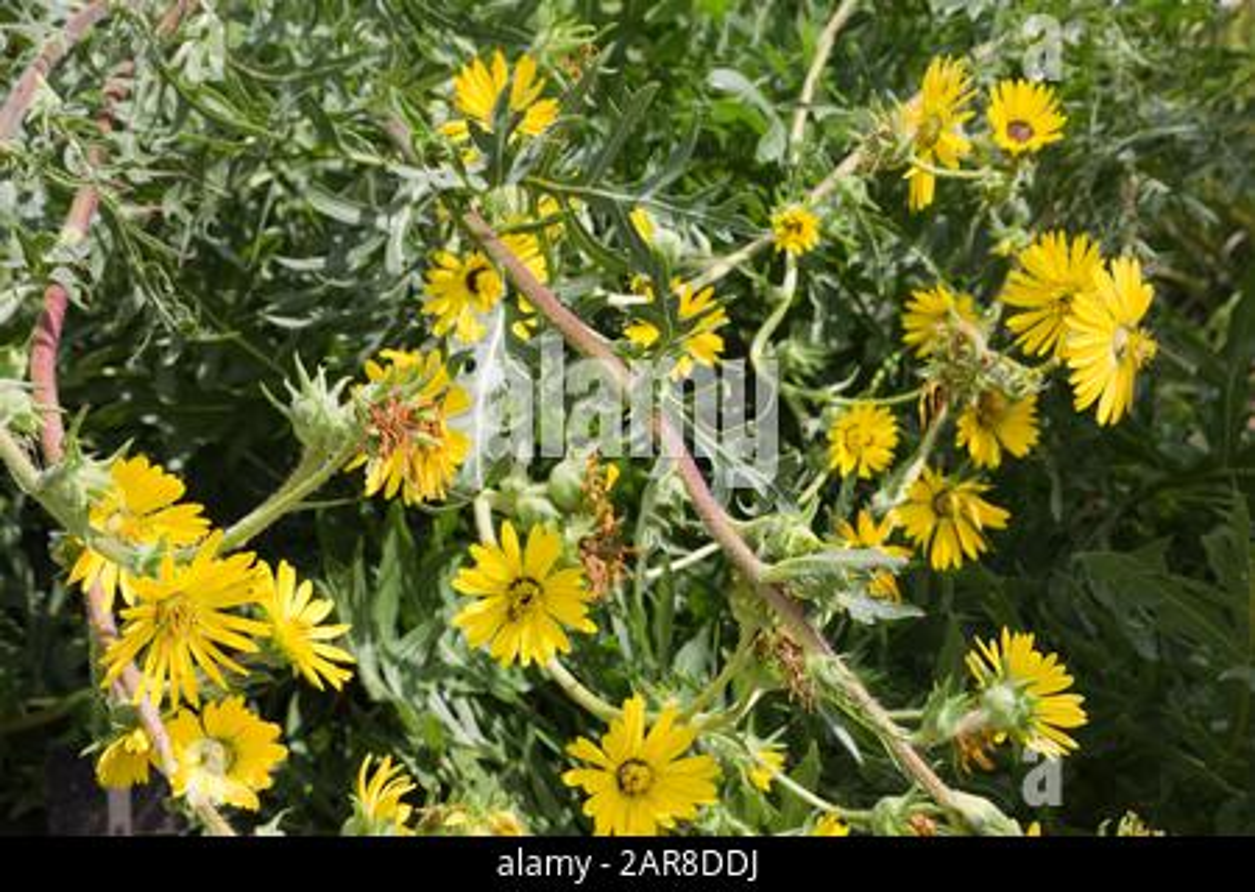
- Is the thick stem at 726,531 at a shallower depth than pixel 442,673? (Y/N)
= Y
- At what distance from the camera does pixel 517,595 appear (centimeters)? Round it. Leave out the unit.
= 139
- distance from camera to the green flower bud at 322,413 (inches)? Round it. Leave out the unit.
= 48
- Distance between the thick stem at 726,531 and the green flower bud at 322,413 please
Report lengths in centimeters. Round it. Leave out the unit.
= 20
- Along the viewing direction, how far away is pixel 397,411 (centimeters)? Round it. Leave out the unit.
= 124
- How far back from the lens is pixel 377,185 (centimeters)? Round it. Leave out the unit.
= 164
